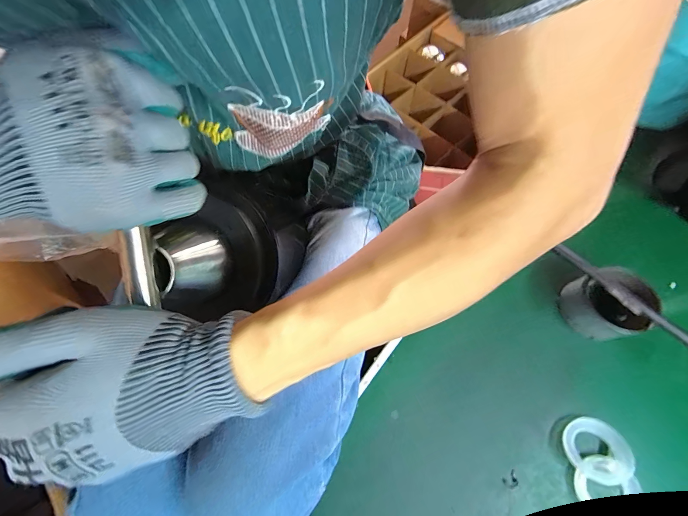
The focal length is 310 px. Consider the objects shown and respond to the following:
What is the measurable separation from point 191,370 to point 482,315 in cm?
34.6

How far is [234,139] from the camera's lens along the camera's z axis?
247 mm

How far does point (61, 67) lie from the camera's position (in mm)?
134

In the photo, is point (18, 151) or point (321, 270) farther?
point (321, 270)

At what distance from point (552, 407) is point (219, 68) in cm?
44.4

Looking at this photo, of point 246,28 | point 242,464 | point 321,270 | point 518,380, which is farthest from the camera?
point 518,380

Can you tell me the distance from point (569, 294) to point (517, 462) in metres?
0.201

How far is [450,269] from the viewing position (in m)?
0.149

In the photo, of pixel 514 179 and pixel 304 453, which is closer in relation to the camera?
pixel 514 179

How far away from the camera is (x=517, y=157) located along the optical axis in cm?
14.4

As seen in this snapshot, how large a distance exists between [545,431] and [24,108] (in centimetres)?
49.4

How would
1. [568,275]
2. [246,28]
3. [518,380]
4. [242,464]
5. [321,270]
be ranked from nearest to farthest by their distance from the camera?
[246,28] → [242,464] → [321,270] → [518,380] → [568,275]

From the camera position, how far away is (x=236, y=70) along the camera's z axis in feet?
0.504

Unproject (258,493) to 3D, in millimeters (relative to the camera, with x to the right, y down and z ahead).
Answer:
(-56, 153, 200)

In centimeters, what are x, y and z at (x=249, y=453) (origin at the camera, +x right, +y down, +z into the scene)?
(-6.5, 13.4, 21.0)

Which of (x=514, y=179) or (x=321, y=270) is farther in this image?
(x=321, y=270)

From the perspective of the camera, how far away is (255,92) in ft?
0.569

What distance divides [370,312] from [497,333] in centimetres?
29.9

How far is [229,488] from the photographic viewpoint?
0.202m

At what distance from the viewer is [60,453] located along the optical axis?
0.142 meters

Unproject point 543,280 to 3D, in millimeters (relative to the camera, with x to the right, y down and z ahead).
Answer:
(264, 30, 407)

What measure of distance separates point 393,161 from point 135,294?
1.026 ft

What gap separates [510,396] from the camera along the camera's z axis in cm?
35.8
